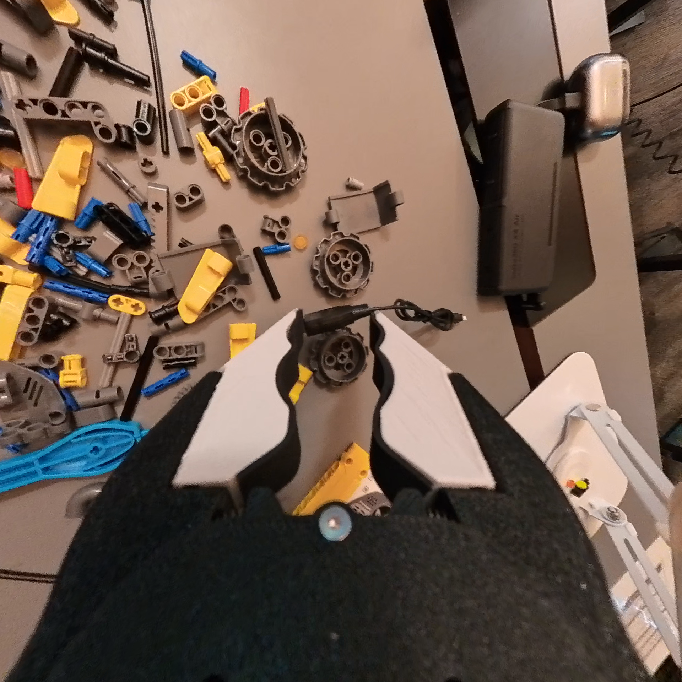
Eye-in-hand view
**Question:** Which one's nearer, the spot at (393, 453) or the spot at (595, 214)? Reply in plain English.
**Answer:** The spot at (393, 453) is the nearer one.

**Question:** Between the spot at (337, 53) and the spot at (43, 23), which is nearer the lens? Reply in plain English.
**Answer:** Going with the spot at (43, 23).

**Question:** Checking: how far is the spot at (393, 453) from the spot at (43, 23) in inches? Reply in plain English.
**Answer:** Just about 8.4 in.

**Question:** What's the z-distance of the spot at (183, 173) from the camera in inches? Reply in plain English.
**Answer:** It's roughly 5.8 in from the lens.

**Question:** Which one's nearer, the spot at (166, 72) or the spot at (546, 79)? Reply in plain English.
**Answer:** The spot at (166, 72), I think.

